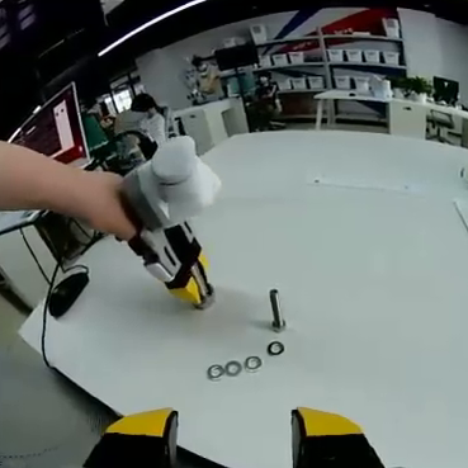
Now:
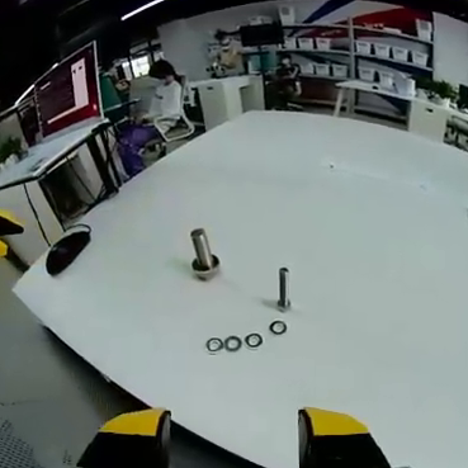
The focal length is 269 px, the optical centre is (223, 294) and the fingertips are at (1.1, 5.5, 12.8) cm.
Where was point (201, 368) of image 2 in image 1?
[204, 396]
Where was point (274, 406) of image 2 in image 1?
[275, 425]
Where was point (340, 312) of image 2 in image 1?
[335, 325]
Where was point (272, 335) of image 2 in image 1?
[270, 356]
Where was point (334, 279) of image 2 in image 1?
[326, 293]
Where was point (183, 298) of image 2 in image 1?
[181, 330]
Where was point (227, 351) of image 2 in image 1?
[228, 377]
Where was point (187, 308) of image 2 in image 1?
[186, 339]
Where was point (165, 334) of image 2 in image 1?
[168, 365]
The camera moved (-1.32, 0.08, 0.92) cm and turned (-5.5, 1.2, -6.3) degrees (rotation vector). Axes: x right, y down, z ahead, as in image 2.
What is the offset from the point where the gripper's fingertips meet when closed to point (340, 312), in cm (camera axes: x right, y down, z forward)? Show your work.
In image 1: (335, 325)
Lens distortion: small
Without the rotation = (335, 325) rotated by (5.5, -1.2, 6.3) degrees = (325, 311)
Parallax in x = 325 - 340 = -15 px
Pixels from centre = 325 - 223 = 102 px
Depth = (focal length * move right - pixels from centre * move ahead) / parallax = (269 * (-1.32) - 102 * 0.92) / (-15) = (-355.08 - 93.84) / (-15) = -448.92 / (-15) = 29.9 cm
Right of the camera ≈ 13.9 cm
Down from the camera ≈ 2.2 cm
Offset = (right, down, depth) - fingertips = (13.9, 2.2, 29.9) - (1.1, 5.5, 12.8) = (12.8, -3.3, 17.1) cm
Between the fingers? no
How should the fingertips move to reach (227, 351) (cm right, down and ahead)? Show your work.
In image 1: (228, 377)
Lens distortion: small
Without the rotation = (228, 377) rotated by (5.5, -1.2, 6.3) degrees = (215, 349)
Parallax in x = 215 - 227 = -12 px
Pixels from centre = 215 - 223 = -8 px
Depth = (focal length * move right - pixels from centre * move ahead) / parallax = (269 * (-1.32) - (-8) * 0.92) / (-12) = (-355.08 - (-7.36)) / (-12) = -347.72 / (-12) = 29.0 cm
Right of the camera ≈ 0.4 cm
Down from the camera ≈ 6.3 cm
Offset = (right, down, depth) - fingertips = (0.4, 6.3, 29.0) - (1.1, 5.5, 12.8) = (-0.7, 0.8, 16.2) cm
Between the fingers? no
